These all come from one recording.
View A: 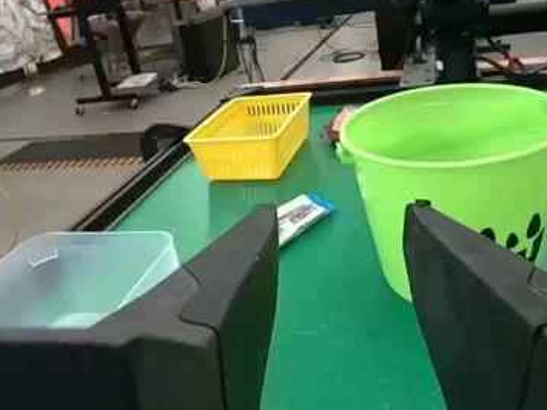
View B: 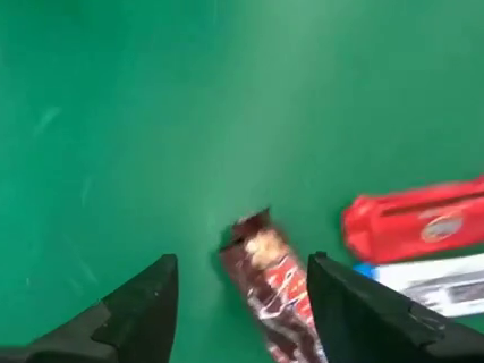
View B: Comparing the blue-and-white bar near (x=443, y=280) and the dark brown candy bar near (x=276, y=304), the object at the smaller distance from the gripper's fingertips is the dark brown candy bar.
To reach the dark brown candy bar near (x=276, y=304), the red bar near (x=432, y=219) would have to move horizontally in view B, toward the left.
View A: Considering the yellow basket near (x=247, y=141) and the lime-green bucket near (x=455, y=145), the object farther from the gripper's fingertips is the yellow basket.
